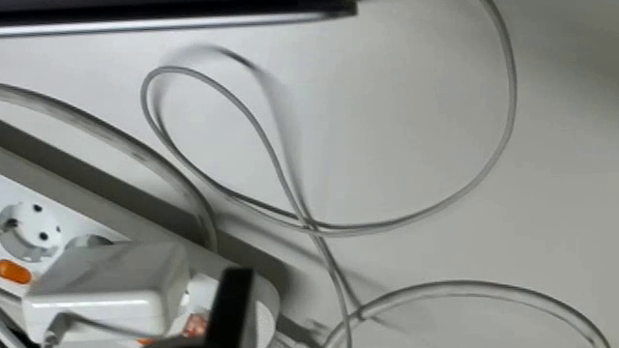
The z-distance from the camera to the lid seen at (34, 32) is 42 centimeters.
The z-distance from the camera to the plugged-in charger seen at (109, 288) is 36 centimeters.
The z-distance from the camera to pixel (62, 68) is 44 centimeters.
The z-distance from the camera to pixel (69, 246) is 42 centimeters.
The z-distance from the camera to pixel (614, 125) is 43 centimeters.
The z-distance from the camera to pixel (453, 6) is 42 centimeters.
